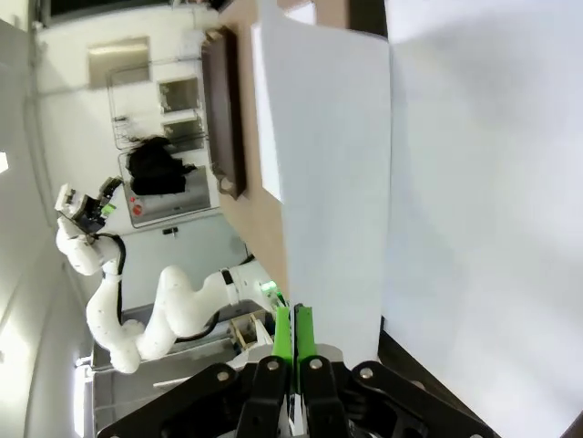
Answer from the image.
Looking from the camera, how much further away is the point at x=243, y=114 than the point at x=179, y=393? Reply in plain English.
The point at x=243, y=114 sits 0.541 meters further back.
0.077 meters — is the point at x=562, y=167 closer than that to the camera? True or false?
false
What is the true 3D distance from the point at x=243, y=114 to the point at x=562, y=167? Reply in plain English.
I get 0.587 meters.
From the camera's viewpoint, is the point at x=164, y=119 closer in than the point at x=243, y=282? True or false?
false
Give me the range from the camera to the point at x=46, y=197. Reply in plain English.
3.531 meters.
The point at x=96, y=72 is how far from the point at x=243, y=282? Reply in plain English.
I'd say 3.916 meters.
Estimate the distance between the camera and the point at x=96, y=72. Reply in plain English.
Close to 3.284 meters.
What is the Euclidean distance between the point at x=179, y=393 and the point at x=164, y=119? Reply in plain English.
Looks like 4.437 meters.
